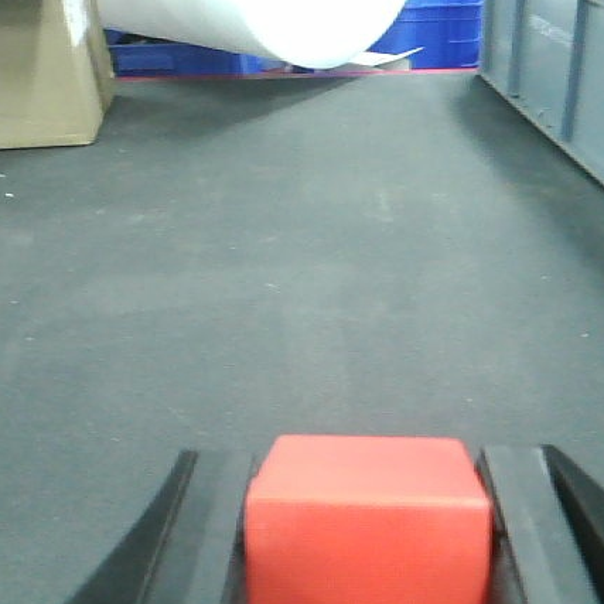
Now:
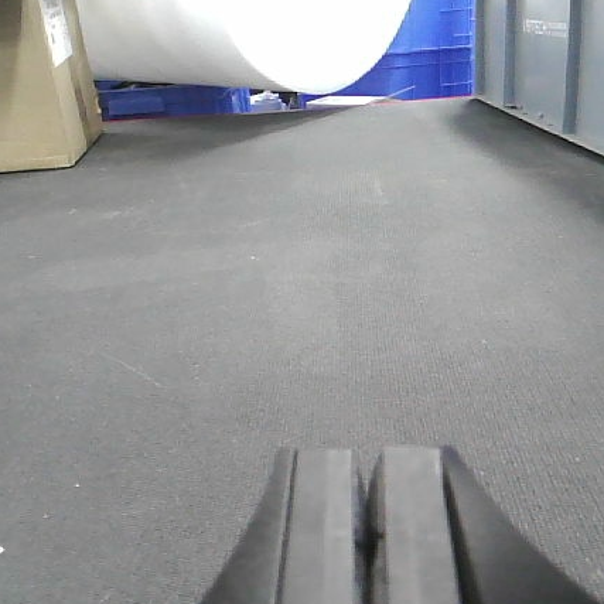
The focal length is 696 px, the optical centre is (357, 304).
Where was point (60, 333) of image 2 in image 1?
[108, 365]
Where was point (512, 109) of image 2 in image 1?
[515, 99]
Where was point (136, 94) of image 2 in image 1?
[146, 50]
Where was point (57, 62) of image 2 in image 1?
[76, 42]
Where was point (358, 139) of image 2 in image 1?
[365, 126]
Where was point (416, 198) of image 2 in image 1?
[418, 216]
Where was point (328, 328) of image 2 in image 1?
[339, 376]
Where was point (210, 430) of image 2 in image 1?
hidden
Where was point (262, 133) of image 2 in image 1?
[272, 109]
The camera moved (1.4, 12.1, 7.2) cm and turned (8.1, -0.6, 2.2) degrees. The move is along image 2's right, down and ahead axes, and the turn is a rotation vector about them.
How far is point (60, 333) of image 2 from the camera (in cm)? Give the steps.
In image 1: (108, 365)
Lens distortion: small
Corrected for the turn = (108, 365) rotated by (-8.1, 0.6, -2.2) degrees = (115, 475)
Shift in y = 475 - 333 = 142 px
Pixels from centre = 475 - 304 = 171 px
Depth = (focal length × move down - pixels from centre × move ahead) / shift = (696 × 12.1 - 171 × 7.2) / 142 = (8421.6 - 1231.2) / 142 = 7190.4 / 142 = 50.6 cm
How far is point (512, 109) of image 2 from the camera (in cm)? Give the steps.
In image 1: (515, 99)
Lens distortion: small
Corrected for the turn = (515, 99) rotated by (-8.1, 0.6, -2.2) degrees = (512, 196)
Shift in y = 196 - 109 = 87 px
Pixels from centre = 196 - 304 = -108 px
Depth = (focal length × move down - pixels from centre × move ahead) / shift = (696 × 12.1 - (-108) × 7.2) / 87 = (8421.6 - (-777.6)) / 87 = 9199.2 / 87 = 105.7 cm
